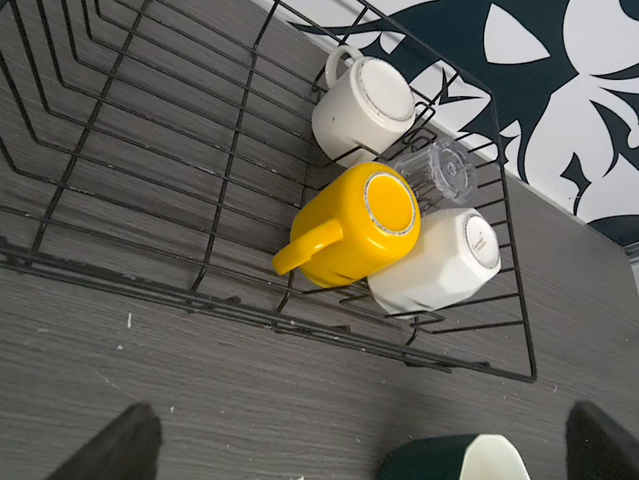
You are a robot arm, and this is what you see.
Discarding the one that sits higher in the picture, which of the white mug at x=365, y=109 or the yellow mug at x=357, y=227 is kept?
The yellow mug.
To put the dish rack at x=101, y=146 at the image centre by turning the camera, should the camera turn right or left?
Left.
